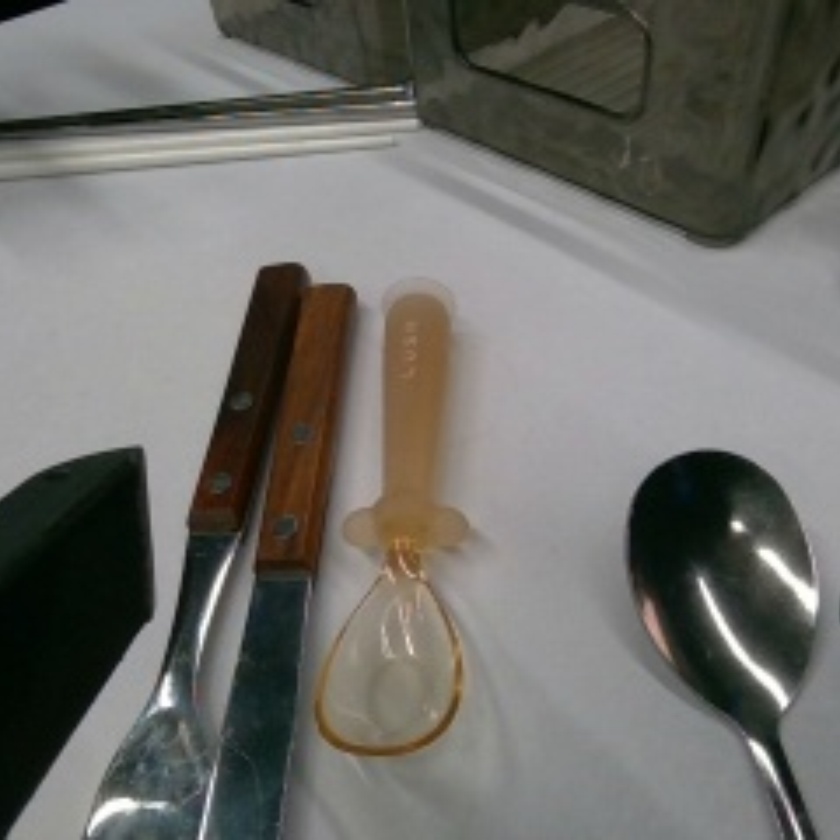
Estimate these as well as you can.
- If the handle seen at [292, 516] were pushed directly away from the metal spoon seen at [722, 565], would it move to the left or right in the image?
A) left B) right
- A)
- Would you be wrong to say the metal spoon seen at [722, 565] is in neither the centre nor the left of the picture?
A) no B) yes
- A)
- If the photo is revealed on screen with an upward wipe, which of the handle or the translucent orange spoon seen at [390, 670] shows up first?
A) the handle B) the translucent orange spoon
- B)
